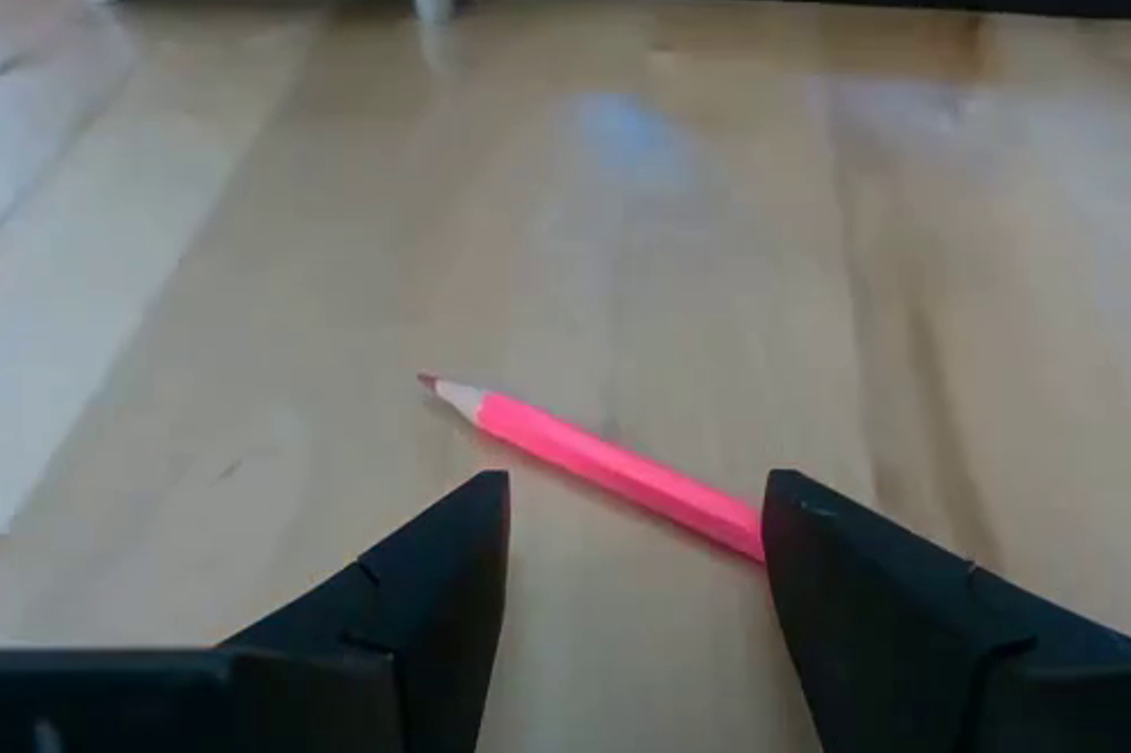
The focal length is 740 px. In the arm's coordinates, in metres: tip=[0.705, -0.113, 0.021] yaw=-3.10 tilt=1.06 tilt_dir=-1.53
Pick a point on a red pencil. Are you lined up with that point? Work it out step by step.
Red pencil: at (717, 516)
Spot straight below the gripper: (634, 543)
Offset right in the picture: about 0.013 m
Offset up in the picture: about 0.003 m
Picture right, in the arm's axes = (cos(yaw), sin(yaw)) = (cos(-3.10), sin(-3.10)) = (-0.999, -0.042)
Picture up, in the arm's axes = (-sin(yaw), cos(yaw)) = (0.042, -0.999)
Move = offset right * picture right + offset up * picture up = 0.013 * (-0.999, -0.042) + 0.003 * (0.042, -0.999) = (-0.013, -0.004) m
Goal = tip + move = (0.705, -0.113) + (-0.013, -0.004) = (0.692, -0.117) m
Length of the move = sqrt((-0.013)^2 + (-0.004)^2) = 0.014 m
Lined up (within 0.02 m)? 0.014 < 0.02, so yes
